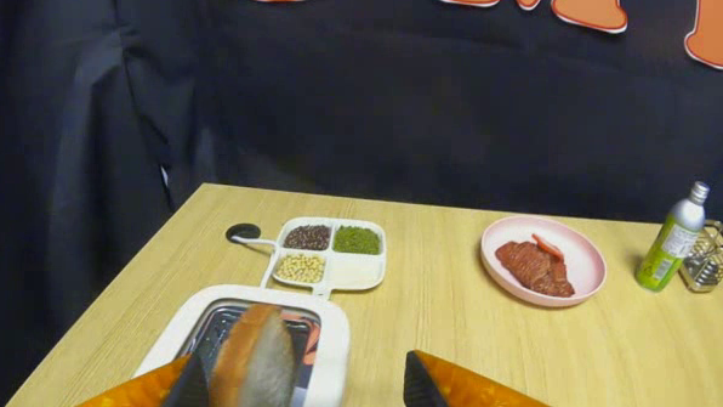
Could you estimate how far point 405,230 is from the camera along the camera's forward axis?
645mm

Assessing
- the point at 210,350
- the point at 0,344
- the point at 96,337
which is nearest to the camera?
the point at 210,350

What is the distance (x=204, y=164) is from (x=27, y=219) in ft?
1.60

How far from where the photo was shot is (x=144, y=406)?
9.2 cm

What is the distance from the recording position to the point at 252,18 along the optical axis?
0.72 meters

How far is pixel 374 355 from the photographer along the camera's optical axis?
1.362 feet

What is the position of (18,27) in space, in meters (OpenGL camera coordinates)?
(-0.674, 0.418, -0.497)

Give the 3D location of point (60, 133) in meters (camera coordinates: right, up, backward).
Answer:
(-0.650, 0.179, -0.673)

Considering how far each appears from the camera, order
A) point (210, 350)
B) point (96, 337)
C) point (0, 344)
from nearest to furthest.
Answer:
point (210, 350), point (96, 337), point (0, 344)

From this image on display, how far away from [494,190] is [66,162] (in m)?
0.95

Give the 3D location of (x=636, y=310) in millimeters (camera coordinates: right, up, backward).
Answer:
(419, -179, -470)

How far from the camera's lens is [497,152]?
2.537ft

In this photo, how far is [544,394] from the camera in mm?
360

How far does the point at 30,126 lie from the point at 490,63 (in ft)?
3.09

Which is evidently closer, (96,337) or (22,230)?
(96,337)

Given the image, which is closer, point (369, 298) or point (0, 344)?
point (369, 298)

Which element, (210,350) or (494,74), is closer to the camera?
(210,350)

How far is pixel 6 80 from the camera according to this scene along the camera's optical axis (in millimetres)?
520

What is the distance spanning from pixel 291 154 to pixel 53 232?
0.61m

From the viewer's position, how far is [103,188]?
813 mm

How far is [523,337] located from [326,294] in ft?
0.84

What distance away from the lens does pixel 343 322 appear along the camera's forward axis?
0.26 m

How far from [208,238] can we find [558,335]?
1.759 feet
